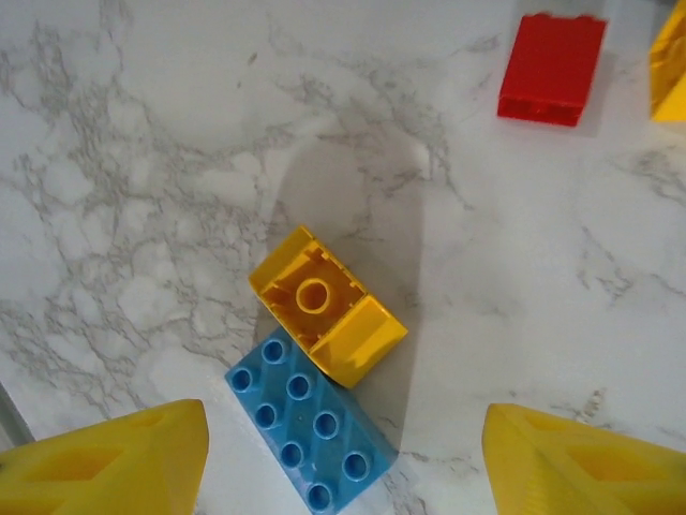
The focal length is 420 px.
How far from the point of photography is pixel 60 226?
229 mm

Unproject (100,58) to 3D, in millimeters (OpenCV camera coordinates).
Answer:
(-148, -123, 254)

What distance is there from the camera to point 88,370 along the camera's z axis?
7.91 inches

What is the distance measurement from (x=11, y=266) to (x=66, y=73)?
12.3cm

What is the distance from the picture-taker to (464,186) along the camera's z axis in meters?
0.174

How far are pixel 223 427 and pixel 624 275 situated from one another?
16.6 centimetres

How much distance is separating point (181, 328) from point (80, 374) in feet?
0.191

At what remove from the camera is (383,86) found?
0.197 metres

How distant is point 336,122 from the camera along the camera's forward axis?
0.198 meters

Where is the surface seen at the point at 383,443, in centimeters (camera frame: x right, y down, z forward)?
(1.4, 6.5, 14.9)

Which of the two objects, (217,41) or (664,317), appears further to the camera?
(217,41)

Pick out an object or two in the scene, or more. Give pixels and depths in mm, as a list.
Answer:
- yellow brick [327, 306]: 153 mm
- blue brick [311, 435]: 145 mm

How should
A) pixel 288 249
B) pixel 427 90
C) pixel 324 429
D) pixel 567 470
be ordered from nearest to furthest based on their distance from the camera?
pixel 567 470 → pixel 324 429 → pixel 288 249 → pixel 427 90

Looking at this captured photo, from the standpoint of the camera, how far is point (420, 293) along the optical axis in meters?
0.168

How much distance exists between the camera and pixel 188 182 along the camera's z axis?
21.3 cm

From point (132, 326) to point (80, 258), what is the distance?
0.053 metres

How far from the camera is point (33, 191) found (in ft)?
0.790

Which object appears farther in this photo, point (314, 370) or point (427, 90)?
point (427, 90)
